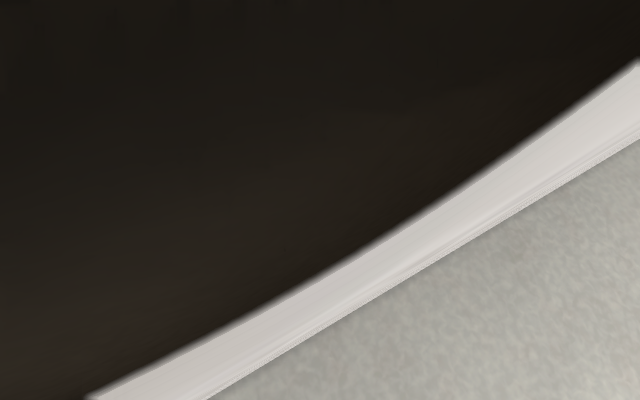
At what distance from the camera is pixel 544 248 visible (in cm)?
185.7

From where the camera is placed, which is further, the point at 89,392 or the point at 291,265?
the point at 89,392

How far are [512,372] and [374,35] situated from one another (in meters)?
1.82

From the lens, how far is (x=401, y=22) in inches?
12.18

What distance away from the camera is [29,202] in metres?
0.26

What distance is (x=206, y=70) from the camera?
0.24 metres

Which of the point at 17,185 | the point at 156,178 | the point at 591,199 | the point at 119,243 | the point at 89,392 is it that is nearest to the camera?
the point at 17,185

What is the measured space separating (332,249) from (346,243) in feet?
0.21

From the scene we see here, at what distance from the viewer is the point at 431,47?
14.59 inches

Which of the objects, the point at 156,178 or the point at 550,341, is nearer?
the point at 156,178

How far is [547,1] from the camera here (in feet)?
1.37

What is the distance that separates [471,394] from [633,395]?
2.697 ft

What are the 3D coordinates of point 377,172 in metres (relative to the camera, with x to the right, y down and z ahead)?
(0.116, -0.055, 0.645)

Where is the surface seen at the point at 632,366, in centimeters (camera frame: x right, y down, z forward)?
(157.8, 84.1, 162.0)

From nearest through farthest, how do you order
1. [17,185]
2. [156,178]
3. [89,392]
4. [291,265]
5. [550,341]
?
[17,185] < [156,178] < [291,265] < [89,392] < [550,341]

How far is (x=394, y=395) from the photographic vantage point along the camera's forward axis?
1469 mm

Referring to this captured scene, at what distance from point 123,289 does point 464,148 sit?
2.653 ft

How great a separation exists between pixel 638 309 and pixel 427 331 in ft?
3.98

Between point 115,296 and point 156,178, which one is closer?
point 156,178

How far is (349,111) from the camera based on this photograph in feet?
1.30

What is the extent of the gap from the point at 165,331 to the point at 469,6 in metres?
0.95

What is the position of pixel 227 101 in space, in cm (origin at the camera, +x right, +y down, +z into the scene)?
(-8.1, -8.6, 28.1)

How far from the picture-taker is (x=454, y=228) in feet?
0.16
